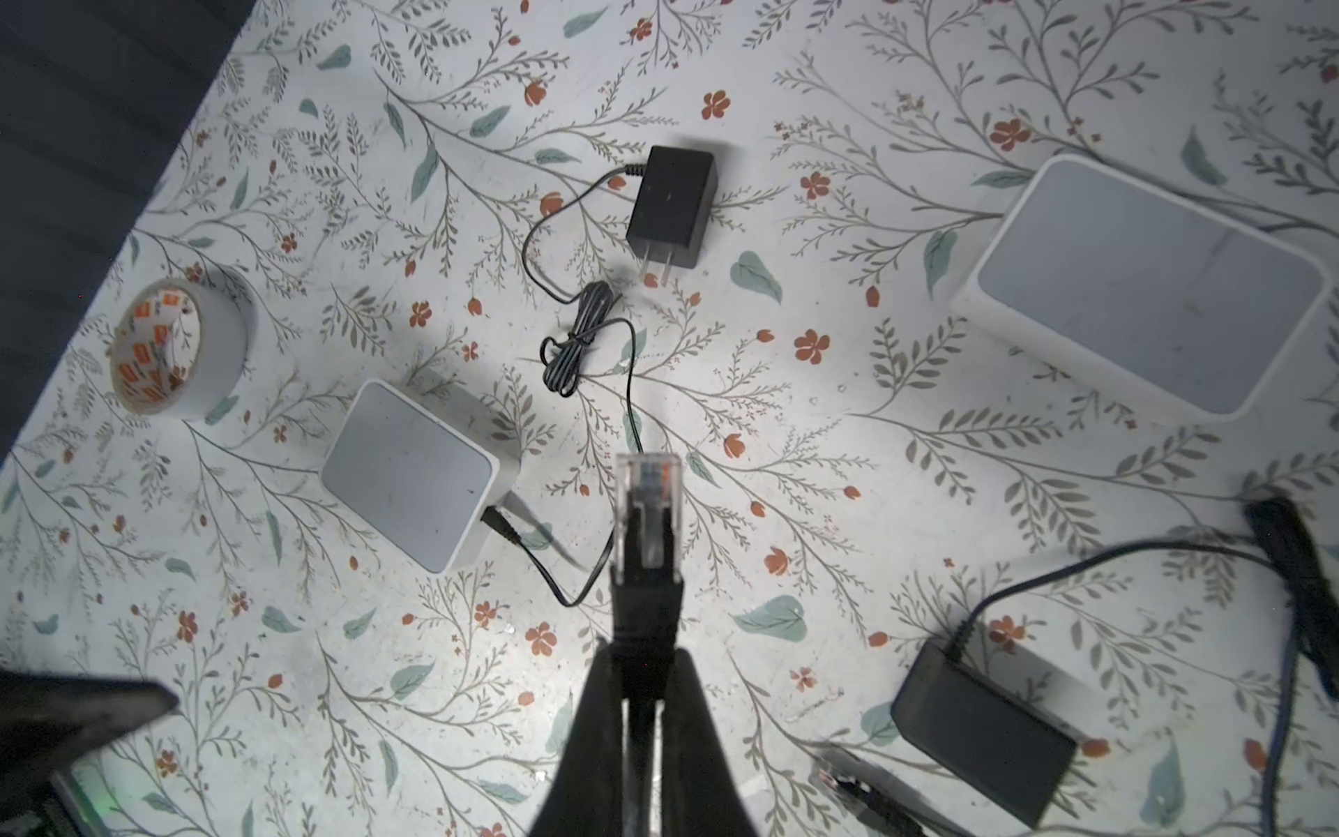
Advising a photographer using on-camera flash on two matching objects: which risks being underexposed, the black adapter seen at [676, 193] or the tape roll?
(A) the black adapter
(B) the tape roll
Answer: (B)
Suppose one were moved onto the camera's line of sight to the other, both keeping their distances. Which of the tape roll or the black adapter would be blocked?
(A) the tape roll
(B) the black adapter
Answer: (A)
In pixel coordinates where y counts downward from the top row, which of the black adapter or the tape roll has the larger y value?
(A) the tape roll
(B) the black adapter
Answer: (A)
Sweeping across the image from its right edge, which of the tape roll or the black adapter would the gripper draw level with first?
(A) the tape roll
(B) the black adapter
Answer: (B)
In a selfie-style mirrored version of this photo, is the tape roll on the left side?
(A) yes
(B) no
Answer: (B)
